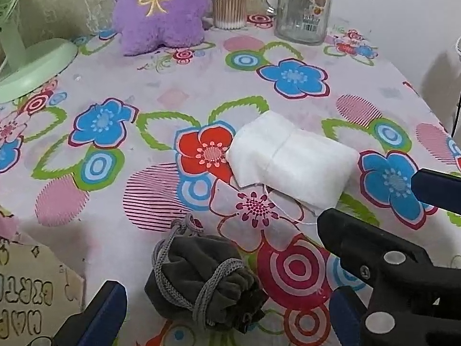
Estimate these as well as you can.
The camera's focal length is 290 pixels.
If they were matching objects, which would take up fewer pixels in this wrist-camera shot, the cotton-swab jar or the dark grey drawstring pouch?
the cotton-swab jar
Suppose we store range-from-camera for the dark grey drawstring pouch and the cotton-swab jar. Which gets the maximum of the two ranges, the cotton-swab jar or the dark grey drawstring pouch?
the cotton-swab jar
